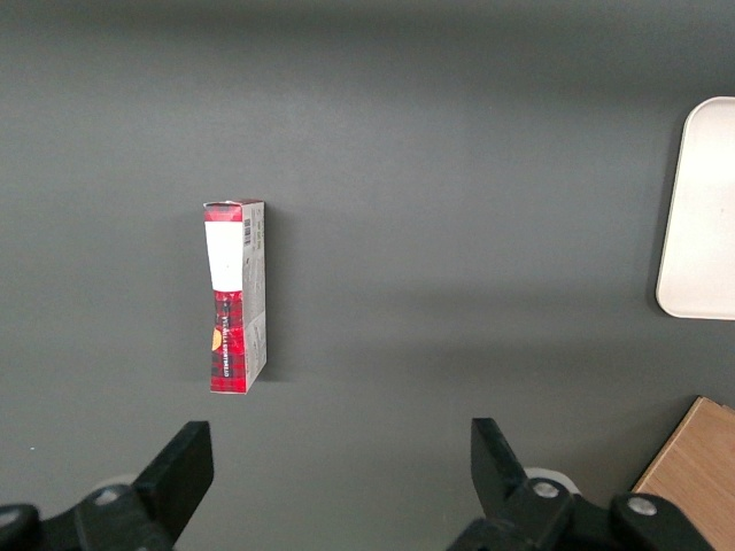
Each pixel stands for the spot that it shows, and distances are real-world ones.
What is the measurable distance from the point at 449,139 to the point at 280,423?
410 millimetres

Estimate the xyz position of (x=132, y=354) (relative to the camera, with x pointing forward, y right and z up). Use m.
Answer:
(0.557, -0.299, -0.091)

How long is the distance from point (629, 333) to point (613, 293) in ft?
0.190

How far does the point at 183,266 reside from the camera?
53.7 cm

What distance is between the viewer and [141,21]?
0.485m

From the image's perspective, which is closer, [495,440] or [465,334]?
[495,440]

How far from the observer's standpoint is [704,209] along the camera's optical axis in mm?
527

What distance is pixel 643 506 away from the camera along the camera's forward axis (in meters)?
0.091

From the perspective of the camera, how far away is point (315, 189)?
1.713ft

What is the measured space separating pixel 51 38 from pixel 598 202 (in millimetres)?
646

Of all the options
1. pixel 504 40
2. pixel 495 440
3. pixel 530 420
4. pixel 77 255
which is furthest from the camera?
pixel 530 420

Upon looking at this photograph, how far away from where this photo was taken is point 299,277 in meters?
0.542

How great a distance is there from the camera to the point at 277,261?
1.766ft

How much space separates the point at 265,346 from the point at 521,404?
336 millimetres

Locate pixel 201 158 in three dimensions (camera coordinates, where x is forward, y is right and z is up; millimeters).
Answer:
(512, -195, 141)

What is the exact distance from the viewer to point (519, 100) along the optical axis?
503 millimetres

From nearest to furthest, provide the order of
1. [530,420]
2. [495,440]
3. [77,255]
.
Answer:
[495,440], [77,255], [530,420]

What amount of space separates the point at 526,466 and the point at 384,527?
0.216 m

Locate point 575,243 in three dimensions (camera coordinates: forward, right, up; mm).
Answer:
(535, 247, 45)

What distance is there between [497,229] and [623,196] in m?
0.152

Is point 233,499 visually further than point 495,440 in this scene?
Yes

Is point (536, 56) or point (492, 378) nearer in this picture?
point (536, 56)

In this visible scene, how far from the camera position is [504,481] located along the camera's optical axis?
105 millimetres
